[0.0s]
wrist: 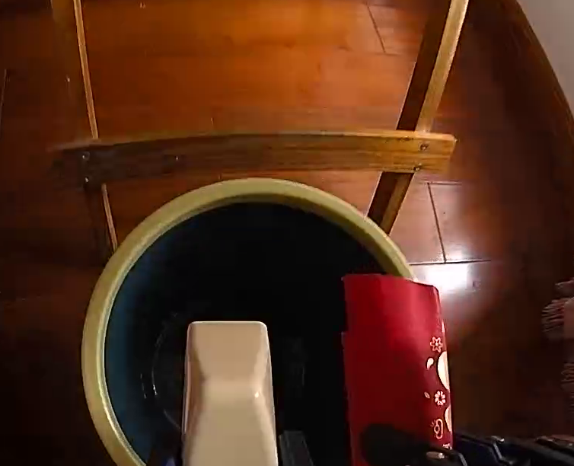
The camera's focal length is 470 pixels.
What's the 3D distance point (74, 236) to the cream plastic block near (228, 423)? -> 483 mm
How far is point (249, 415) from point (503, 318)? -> 612 mm
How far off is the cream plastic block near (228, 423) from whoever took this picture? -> 102 mm
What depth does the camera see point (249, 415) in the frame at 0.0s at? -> 103 mm
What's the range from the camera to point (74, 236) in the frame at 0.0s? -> 520 mm
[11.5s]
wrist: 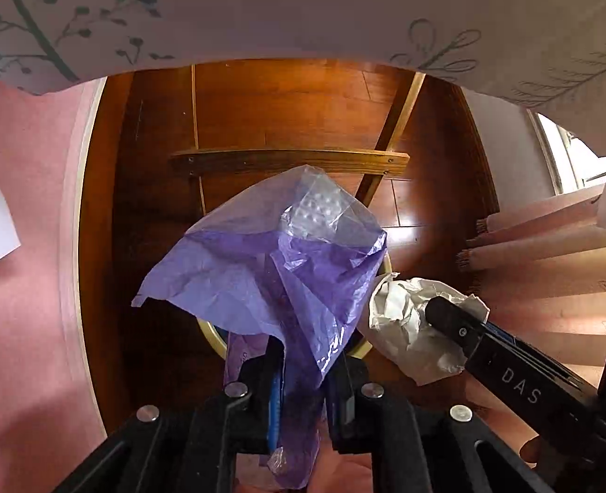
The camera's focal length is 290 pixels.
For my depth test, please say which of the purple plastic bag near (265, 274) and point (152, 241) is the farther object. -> point (152, 241)
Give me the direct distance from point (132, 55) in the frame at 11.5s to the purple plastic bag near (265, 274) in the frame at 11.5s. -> 89 mm
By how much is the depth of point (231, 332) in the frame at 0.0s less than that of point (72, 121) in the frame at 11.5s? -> 80 mm
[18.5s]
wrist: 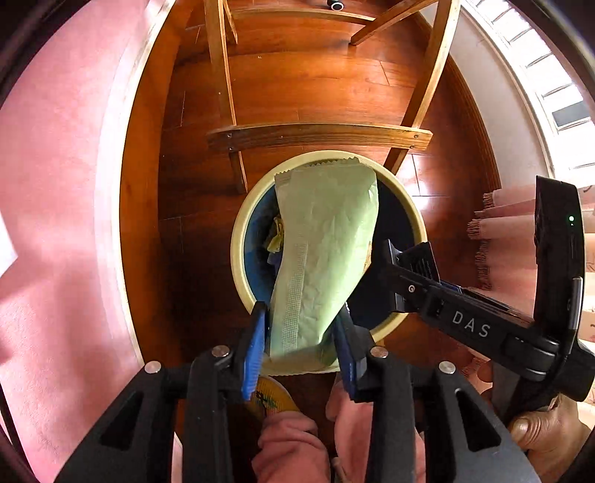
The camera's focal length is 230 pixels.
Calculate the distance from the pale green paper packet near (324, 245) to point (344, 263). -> 12 mm
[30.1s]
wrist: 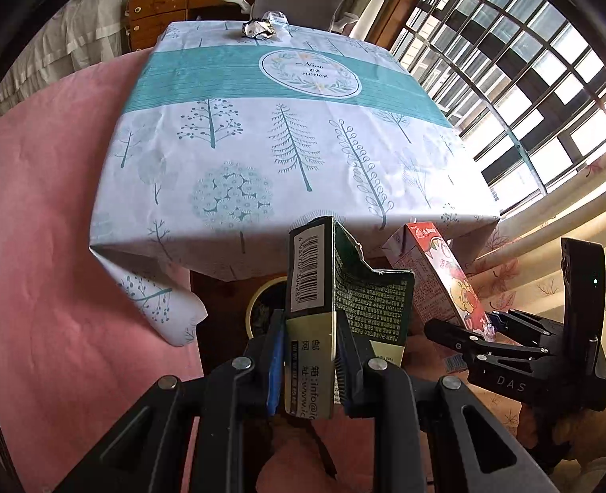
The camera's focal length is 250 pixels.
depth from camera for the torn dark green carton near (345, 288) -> 135 mm
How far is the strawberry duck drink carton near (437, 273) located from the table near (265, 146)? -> 230 mm
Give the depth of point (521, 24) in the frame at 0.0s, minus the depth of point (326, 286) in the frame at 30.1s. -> 692 mm
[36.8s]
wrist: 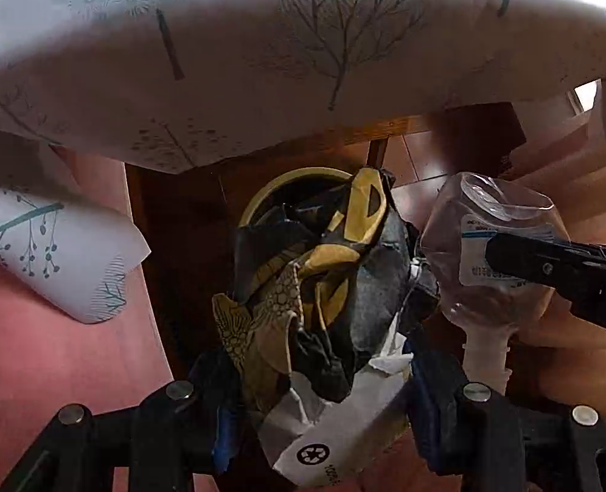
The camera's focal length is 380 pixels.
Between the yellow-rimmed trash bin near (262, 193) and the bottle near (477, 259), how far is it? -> 384 mm
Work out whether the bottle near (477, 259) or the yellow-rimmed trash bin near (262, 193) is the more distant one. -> the yellow-rimmed trash bin
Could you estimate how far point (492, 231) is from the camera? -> 164 mm
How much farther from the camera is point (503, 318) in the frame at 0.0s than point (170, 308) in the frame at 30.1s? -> 326 mm
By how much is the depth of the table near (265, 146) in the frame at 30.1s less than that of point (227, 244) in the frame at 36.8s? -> 470 mm
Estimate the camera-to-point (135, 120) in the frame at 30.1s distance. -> 245 mm
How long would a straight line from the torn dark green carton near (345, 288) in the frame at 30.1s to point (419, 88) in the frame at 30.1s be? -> 637 mm
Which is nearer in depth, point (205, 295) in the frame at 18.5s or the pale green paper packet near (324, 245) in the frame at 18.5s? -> the pale green paper packet near (324, 245) in the frame at 18.5s
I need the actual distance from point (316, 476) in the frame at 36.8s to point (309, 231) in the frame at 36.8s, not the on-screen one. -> 67 mm
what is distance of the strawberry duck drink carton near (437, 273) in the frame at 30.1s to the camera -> 171 mm
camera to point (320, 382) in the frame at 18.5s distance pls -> 501 mm
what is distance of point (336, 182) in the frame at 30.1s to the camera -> 278 mm
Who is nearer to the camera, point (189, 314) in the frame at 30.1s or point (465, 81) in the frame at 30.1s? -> point (189, 314) in the frame at 30.1s
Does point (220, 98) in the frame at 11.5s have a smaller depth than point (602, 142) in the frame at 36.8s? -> no
